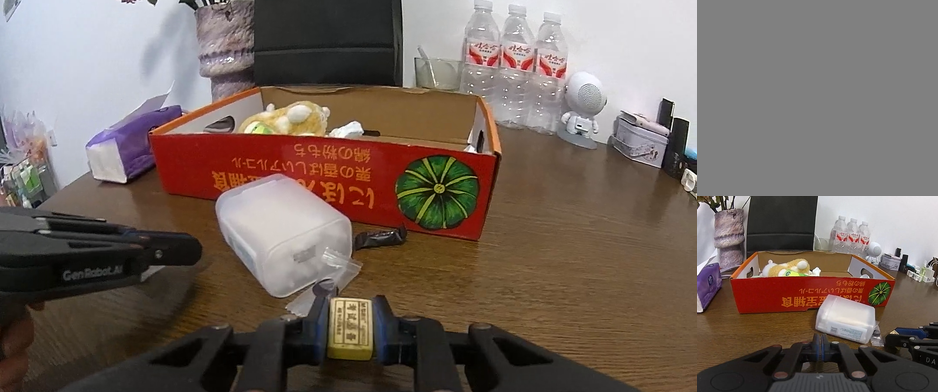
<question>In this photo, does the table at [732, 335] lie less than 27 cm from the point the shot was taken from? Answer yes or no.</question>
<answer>yes</answer>
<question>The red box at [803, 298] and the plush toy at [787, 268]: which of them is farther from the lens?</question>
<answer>the plush toy</answer>
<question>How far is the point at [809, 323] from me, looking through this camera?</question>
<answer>~21.8 cm</answer>
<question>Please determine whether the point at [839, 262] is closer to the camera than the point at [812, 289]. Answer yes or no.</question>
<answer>no</answer>
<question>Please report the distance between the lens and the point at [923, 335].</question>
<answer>~14.1 cm</answer>
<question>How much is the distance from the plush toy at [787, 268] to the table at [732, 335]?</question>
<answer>~18.2 cm</answer>
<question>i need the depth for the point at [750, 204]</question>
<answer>~34.8 cm</answer>
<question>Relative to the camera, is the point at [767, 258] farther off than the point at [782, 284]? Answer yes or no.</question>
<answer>yes</answer>
